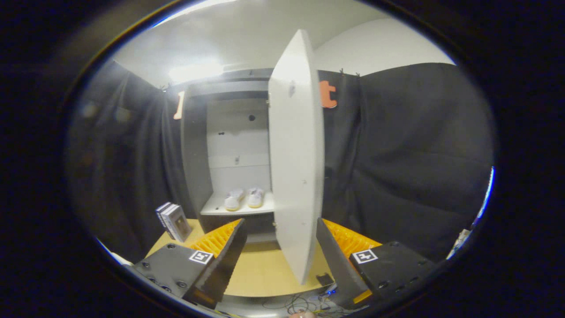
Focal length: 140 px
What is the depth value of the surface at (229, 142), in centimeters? Somewhere near 75.8 cm.
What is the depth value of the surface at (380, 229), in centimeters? Somewhere near 76.5 cm.
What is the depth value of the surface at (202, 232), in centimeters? Somewhere near 73.7 cm.
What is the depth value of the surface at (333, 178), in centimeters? Somewhere near 105.2 cm.
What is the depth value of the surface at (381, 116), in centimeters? Somewhere near 75.9 cm.
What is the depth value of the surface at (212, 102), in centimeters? Somewhere near 68.9 cm.
